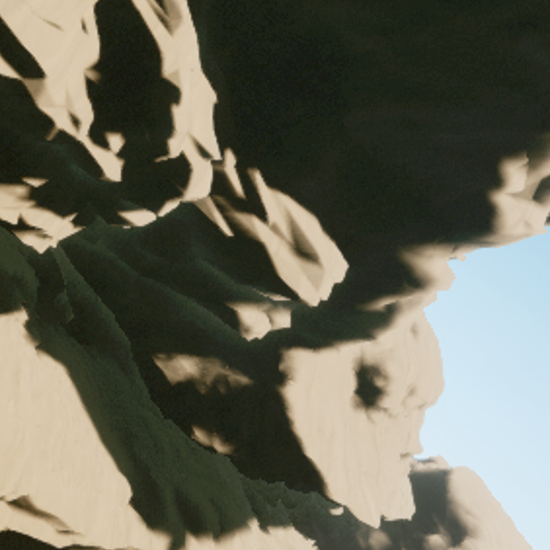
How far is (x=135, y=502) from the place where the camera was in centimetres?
2490

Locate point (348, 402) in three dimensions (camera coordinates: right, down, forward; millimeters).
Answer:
(3119, 5622, 32635)

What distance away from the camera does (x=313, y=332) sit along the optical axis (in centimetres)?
3031

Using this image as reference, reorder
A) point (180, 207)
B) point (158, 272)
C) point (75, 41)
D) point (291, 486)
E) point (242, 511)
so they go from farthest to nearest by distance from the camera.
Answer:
point (242, 511) > point (291, 486) > point (158, 272) > point (180, 207) > point (75, 41)

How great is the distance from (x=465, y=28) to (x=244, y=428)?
666 inches

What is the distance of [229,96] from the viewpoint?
18.7 meters

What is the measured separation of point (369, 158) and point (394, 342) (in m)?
14.3

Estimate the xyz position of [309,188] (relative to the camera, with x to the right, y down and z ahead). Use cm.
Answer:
(117, -330, 2340)

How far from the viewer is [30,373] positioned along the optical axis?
1914 centimetres

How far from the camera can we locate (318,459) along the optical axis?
2705cm

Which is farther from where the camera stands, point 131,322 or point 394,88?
point 131,322

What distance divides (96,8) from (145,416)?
22.9 m

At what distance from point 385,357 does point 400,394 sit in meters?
1.83

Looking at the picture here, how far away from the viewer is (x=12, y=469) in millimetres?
16180

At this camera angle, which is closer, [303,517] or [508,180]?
[508,180]

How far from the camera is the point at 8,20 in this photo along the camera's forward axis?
28.0ft

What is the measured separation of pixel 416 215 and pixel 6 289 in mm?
14765

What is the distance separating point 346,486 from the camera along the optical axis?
2797 centimetres

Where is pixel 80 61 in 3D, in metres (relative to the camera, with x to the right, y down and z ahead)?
(-3.78, -4.15, 11.27)

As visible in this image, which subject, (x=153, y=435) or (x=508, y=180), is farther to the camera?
(x=153, y=435)

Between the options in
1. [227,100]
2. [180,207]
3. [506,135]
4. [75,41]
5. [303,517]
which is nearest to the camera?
[75,41]

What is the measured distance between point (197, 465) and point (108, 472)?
392 inches

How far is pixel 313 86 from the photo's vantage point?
2044cm
